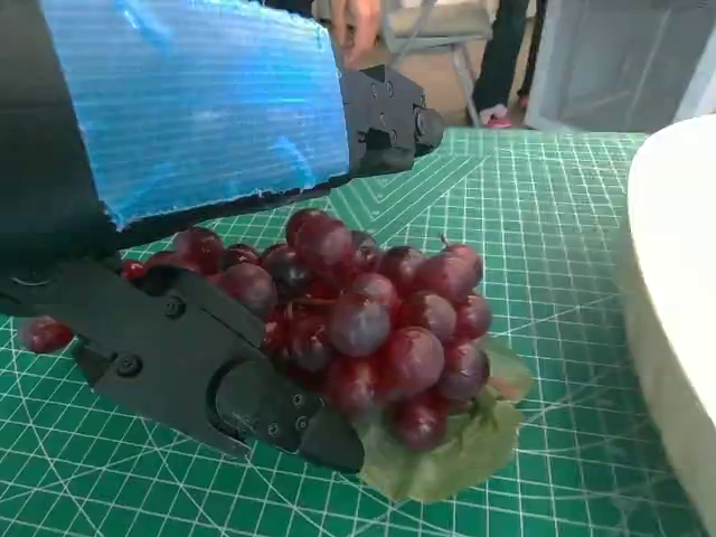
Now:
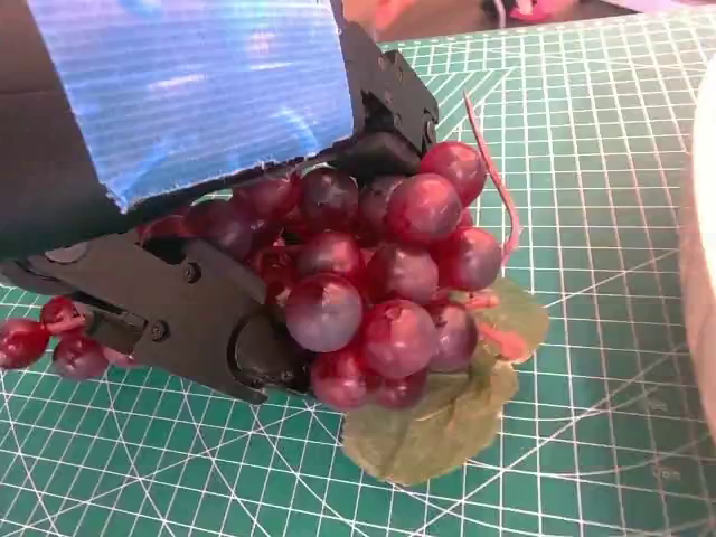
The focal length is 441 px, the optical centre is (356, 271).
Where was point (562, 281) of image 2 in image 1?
[531, 310]
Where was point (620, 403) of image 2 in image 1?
[579, 399]
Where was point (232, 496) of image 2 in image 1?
[246, 467]
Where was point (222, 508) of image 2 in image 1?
[236, 477]
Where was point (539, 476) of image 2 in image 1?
[517, 452]
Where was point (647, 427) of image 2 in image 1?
[599, 417]
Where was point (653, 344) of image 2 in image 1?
[602, 358]
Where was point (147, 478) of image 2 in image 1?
[162, 451]
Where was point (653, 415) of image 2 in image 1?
[604, 409]
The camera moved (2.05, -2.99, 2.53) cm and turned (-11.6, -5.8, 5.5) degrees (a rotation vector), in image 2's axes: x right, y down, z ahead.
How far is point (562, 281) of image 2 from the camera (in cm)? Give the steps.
Same point in image 1: (531, 310)
Lens distortion: small
With the camera's turn undone = (531, 310) rotated by (11.6, 5.8, -5.5) degrees = (585, 200)
Parallax in y = 200 − 281 = -81 px
Pixels from centre = 200 − 271 = -71 px
Depth = (focal length × move down − pixels from centre × move ahead) / parallax = (441 × (-2.99) − (-71) × 2.53) / (-81) = (-1318.59 − (-179.63)) / (-81) = -1138.96 / (-81) = 14.1 cm
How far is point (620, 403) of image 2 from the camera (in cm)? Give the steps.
Same point in image 1: (579, 399)
Lens distortion: small
With the camera's turn undone = (579, 399) rotated by (11.6, 5.8, -5.5) degrees = (637, 287)
Parallax in y = 287 − 403 = -116 px
Pixels from centre = 287 − 271 = 16 px
Depth = (focal length × move down − pixels from centre × move ahead) / parallax = (441 × (-2.99) − 16 × 2.53) / (-116) = (-1318.59 − 40.48) / (-116) = -1359.07 / (-116) = 11.7 cm
